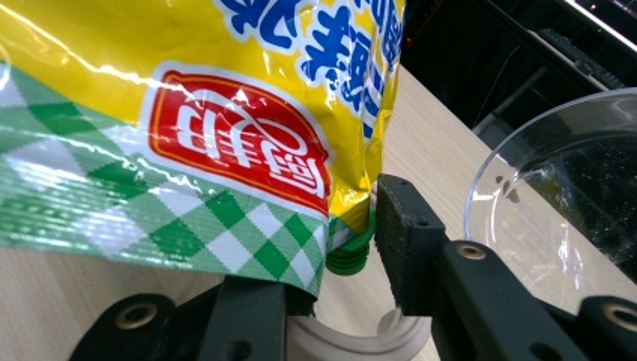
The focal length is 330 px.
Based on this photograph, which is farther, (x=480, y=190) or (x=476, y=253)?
(x=480, y=190)

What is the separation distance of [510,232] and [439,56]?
6.401 feet

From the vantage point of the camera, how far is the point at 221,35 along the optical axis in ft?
0.254

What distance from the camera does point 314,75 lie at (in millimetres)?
78

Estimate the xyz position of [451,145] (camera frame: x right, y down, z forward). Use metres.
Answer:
(0.189, -0.050, 0.461)

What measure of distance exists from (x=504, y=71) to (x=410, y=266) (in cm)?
191.1

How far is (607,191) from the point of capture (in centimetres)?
11.5

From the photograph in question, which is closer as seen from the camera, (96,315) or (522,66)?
(96,315)

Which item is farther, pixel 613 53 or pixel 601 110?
pixel 613 53

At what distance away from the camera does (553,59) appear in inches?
44.24

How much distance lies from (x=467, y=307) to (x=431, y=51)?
205.6 centimetres

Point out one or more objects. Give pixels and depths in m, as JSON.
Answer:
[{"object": "green screw cap", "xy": [349, 250], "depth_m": 0.103}, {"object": "pouch", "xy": [187, 136], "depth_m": 0.059}]

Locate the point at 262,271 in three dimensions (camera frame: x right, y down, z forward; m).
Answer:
(-0.010, 0.017, 0.061)

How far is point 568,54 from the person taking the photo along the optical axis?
1.194 m

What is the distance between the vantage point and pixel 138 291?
159 mm

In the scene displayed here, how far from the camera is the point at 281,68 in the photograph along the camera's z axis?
0.290 feet

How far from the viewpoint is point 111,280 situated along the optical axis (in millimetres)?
157

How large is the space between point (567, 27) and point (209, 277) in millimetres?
1832
